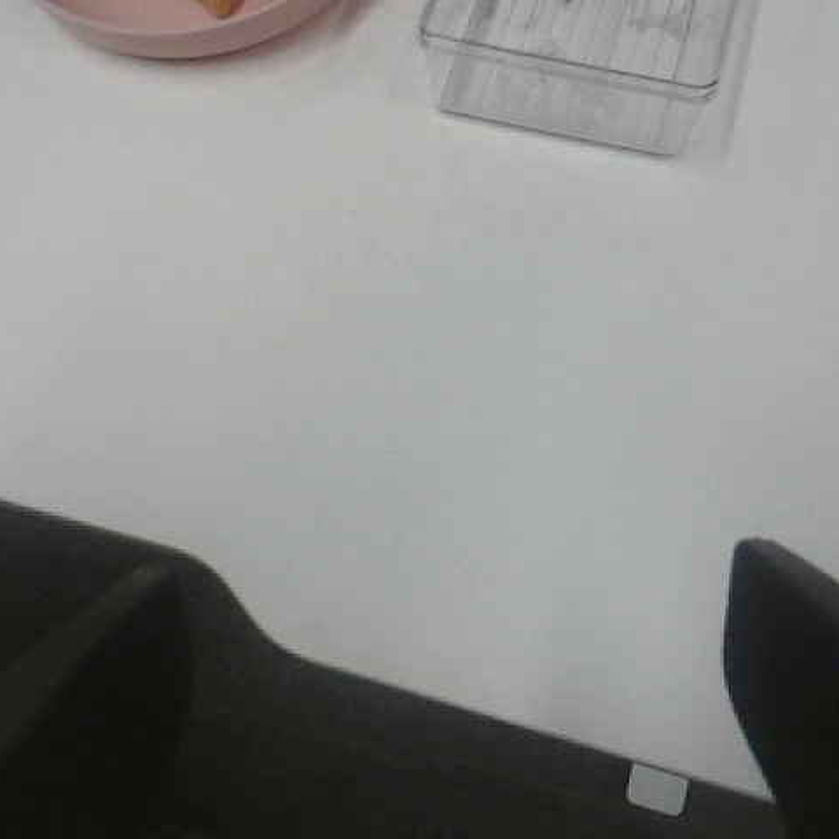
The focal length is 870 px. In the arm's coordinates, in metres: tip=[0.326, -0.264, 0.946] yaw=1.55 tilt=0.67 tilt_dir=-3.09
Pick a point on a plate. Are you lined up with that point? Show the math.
Plate: at (135, 27)
Going straight down, the gripper lands at: (456, 645)
Gap right in the picture ≈ -0.163 m
Gap up in the picture ≈ 0.305 m
Picture right, in the arm's axes = (cos(yaw), sin(yaw)) = (cos(1.55), sin(1.55)) = (0.021, 1.000)
Picture up, in the arm's axes = (-sin(yaw), cos(yaw)) = (-1.000, 0.021)
Move = gap right * picture right + gap up * picture up = -0.163 * (0.021, 1.000) + 0.305 * (-1.000, 0.021) = (-0.308, -0.157) m
Goal = tip + move = (0.326, -0.264) + (-0.308, -0.157) = (0.018, -0.421) m
Distance to move = sqrt((-0.308)^2 + (-0.157)^2) = 0.346 m
Lined up (within 0.02 m)? 0.346 >= 0.02, so no
